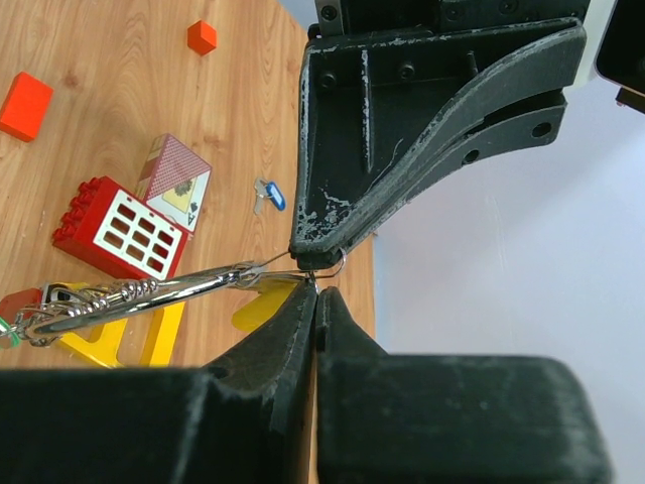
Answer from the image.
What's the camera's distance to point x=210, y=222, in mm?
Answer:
504
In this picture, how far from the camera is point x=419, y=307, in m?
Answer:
0.785
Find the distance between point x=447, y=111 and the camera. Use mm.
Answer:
141
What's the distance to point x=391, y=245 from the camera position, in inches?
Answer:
33.6
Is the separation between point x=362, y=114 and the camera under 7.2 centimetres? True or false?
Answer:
false
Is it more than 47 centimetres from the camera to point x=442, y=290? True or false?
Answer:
true
